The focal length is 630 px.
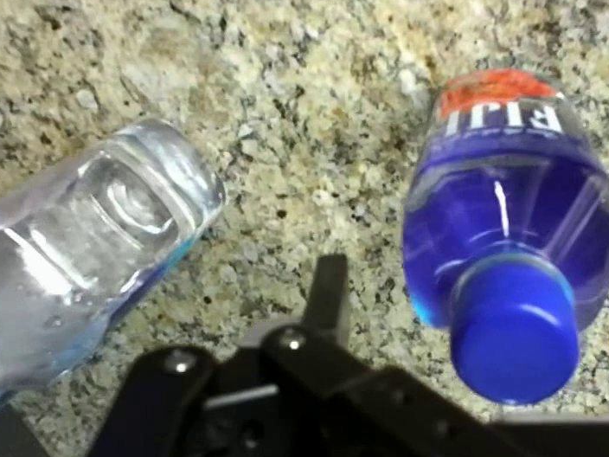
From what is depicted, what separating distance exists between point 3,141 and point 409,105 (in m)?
0.221

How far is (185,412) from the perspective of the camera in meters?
0.100

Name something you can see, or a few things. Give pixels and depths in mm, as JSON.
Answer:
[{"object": "bottle", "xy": [514, 222], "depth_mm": 162}]

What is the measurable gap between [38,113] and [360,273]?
188mm

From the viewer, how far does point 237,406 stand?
11.5cm

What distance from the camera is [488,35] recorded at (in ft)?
0.915

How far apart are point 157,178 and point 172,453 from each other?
213mm

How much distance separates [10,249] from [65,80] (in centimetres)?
14.6

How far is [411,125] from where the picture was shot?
0.306 meters

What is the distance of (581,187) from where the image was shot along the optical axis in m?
0.165

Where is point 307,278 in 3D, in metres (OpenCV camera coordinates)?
(0.003, 0.028, 0.359)

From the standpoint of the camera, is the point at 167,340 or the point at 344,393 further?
the point at 167,340

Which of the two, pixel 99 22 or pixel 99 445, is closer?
pixel 99 445

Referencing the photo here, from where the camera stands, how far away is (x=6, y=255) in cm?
22.8

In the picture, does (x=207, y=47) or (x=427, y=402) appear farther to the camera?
(x=207, y=47)

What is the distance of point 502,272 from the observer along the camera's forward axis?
0.485 ft

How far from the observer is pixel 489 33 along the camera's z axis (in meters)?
0.279

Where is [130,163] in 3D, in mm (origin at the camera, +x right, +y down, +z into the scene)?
(-73, -28, 287)
